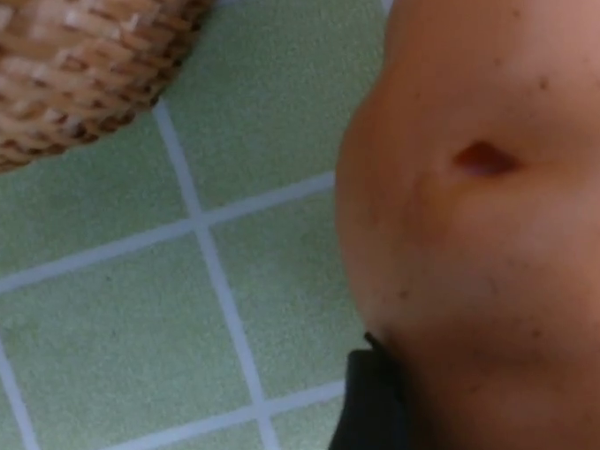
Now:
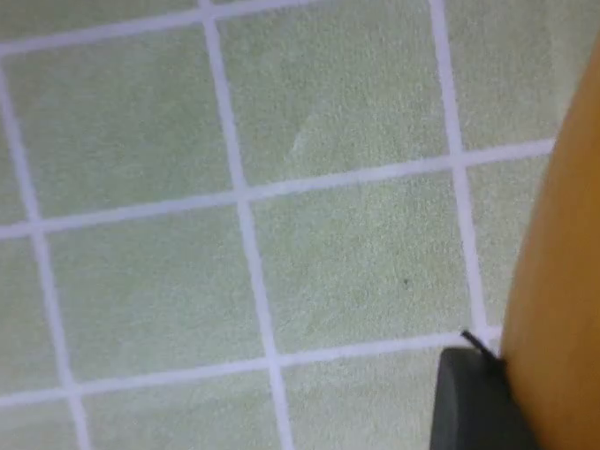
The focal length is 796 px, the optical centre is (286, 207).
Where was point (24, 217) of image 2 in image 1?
[255, 399]
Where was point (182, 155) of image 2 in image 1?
hidden
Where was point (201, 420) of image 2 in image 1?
out of view
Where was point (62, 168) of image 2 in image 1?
[292, 337]
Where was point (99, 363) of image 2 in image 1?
out of view
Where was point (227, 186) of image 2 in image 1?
hidden
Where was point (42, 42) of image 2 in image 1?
[255, 198]
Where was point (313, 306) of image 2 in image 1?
out of view
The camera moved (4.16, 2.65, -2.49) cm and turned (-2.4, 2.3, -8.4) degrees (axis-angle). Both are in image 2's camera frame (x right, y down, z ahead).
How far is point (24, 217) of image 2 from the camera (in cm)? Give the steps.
Match in image 1: (255, 399)
Lens distortion: small
Corrected for the turn = (255, 399) rotated by (2.4, -2.3, 8.4) degrees = (198, 356)
Shift in x = 198 − 24 = 174 px
Pixels from centre = 198 − 286 = -88 px
Depth = (focal length × move right − pixels from centre × move ahead) / shift = (796 × 4.16 − (-88) × (-2.49)) / 174 = (3311.36 − 219.12) / 174 = 3092.24 / 174 = 17.8 cm
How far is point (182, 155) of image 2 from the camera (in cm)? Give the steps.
Match in image 1: hidden, so can't triangulate
Depth ≈ 17.5 cm
